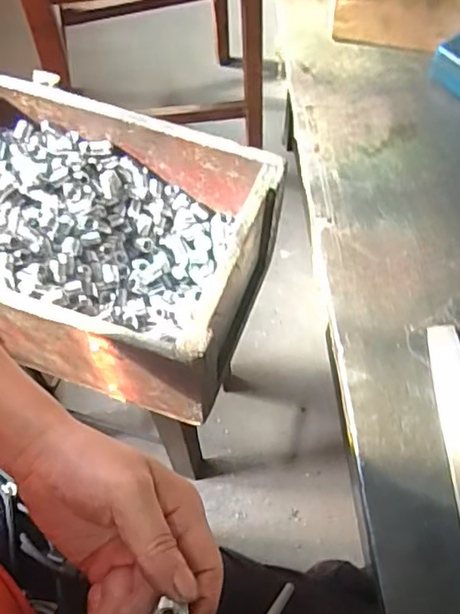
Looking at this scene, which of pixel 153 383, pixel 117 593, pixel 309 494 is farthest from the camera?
pixel 309 494

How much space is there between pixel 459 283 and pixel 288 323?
0.68 metres

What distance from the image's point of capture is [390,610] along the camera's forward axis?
0.31 m

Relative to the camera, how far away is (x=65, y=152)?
2.052ft

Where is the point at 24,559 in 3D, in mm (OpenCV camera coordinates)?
(-141, 174, 369)

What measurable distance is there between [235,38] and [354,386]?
1233mm

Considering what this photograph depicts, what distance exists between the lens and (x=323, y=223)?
1.510 feet

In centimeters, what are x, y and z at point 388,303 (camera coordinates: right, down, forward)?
(11.5, 0.1, 41.5)

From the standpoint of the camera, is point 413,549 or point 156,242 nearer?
point 413,549

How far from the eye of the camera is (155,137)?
599 millimetres

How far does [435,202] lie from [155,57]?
1.20 meters

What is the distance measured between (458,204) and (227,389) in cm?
63.5

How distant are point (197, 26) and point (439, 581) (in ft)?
4.45

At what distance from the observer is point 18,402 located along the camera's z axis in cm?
29.3

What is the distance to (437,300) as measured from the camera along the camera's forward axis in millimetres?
413

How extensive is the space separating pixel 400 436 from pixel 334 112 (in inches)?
11.67

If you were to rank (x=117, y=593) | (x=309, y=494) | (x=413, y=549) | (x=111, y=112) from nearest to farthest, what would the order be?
(x=117, y=593) < (x=413, y=549) < (x=111, y=112) < (x=309, y=494)

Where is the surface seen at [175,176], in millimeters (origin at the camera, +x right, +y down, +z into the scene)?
(-59, -135, 636)

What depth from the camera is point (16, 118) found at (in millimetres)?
637

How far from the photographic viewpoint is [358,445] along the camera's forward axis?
0.36 meters

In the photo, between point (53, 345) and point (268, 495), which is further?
point (268, 495)

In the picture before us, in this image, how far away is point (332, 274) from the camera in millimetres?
430

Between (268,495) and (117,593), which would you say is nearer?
(117,593)
